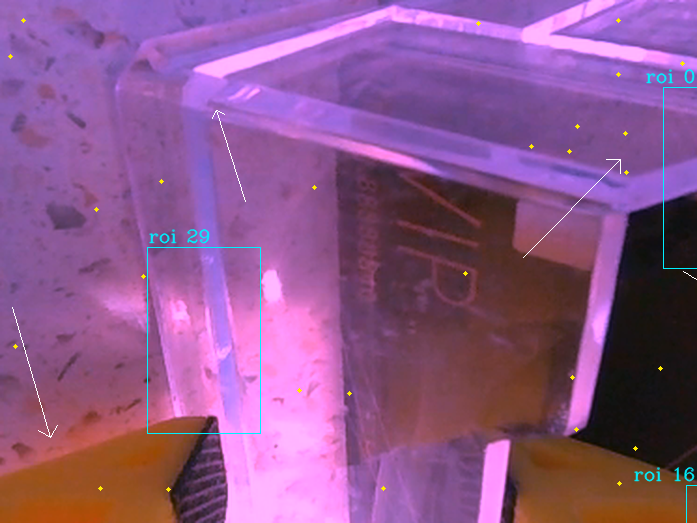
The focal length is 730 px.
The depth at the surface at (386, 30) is 8.3 cm.
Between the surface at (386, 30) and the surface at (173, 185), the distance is 3.0 cm.
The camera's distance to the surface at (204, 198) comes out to 8.2 cm.
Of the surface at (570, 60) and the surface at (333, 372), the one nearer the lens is the surface at (570, 60).
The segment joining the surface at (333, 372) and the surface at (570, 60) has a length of 5.5 cm.
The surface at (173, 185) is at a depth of 8.0 cm.
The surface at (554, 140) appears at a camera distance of 6.2 cm.
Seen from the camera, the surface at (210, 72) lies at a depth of 7.5 cm.
